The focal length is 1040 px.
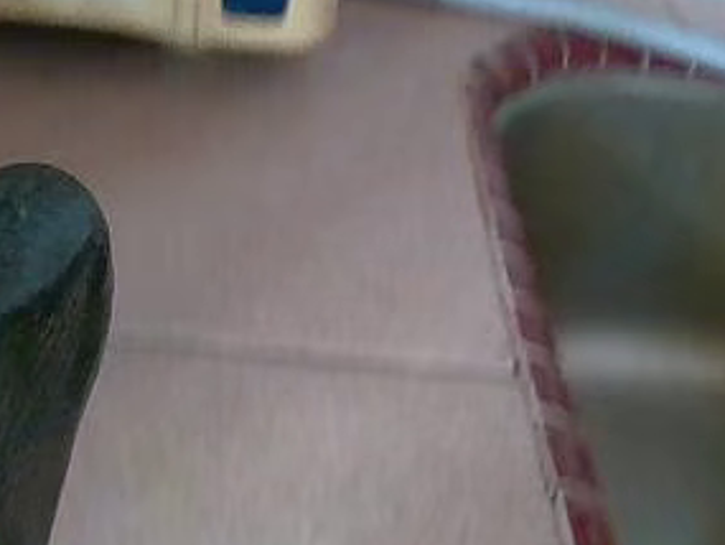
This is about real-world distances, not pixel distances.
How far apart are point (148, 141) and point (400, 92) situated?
9.0 cm

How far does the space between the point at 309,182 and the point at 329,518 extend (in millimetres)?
112

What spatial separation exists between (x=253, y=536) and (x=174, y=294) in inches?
2.70

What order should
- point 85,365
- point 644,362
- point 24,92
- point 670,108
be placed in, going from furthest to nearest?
point 644,362 > point 670,108 > point 24,92 > point 85,365

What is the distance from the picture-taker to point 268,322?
0.237 m

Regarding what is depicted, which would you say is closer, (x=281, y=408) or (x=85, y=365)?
(x=85, y=365)

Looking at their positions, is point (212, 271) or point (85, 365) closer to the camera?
point (85, 365)

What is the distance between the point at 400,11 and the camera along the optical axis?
382 millimetres

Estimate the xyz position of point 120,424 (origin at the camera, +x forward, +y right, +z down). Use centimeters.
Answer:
(20.6, -4.8, 3.0)

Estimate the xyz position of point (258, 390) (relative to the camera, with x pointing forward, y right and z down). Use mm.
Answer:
(220, -22, 25)

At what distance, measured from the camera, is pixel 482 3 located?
0.389 metres

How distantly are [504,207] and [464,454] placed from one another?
0.310ft

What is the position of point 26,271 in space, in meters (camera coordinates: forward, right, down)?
(0.082, -0.027, 0.000)

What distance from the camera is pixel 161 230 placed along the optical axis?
25.7 centimetres

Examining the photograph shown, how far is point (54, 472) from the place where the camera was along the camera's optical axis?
88 mm

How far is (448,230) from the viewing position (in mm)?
279

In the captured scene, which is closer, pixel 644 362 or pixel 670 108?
pixel 670 108

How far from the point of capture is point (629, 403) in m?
0.457

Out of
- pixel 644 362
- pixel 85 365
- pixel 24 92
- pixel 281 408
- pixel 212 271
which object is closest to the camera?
pixel 85 365

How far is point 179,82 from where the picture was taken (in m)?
0.312

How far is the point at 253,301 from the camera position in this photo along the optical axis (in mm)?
241

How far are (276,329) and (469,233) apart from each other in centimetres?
7.0
